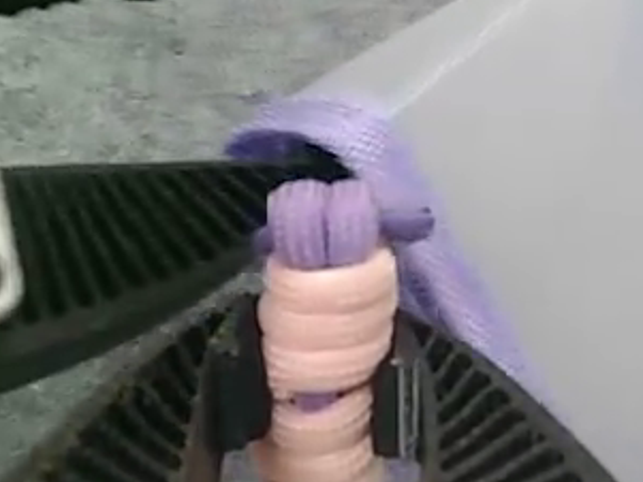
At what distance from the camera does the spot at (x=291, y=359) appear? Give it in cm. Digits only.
11.4
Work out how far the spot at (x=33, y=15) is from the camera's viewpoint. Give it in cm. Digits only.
28.0
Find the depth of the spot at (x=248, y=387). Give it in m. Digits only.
0.117
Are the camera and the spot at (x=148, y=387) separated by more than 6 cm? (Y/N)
Y
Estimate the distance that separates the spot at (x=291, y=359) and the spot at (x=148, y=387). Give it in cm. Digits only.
1.6
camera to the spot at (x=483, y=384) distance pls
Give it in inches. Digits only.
4.4
